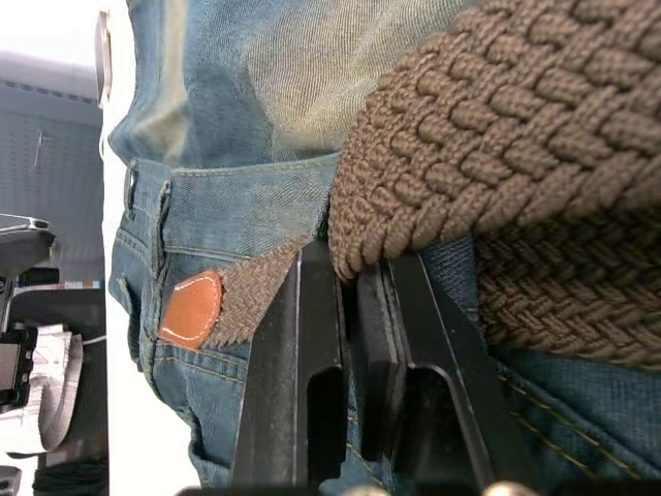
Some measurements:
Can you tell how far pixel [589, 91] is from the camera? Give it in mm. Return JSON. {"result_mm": 54}
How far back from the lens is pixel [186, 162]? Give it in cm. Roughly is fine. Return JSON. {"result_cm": 21}
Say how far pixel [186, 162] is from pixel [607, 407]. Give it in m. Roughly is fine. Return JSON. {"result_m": 0.20}
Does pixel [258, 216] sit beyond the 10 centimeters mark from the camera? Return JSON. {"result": true}
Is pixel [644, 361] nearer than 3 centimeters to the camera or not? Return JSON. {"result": false}
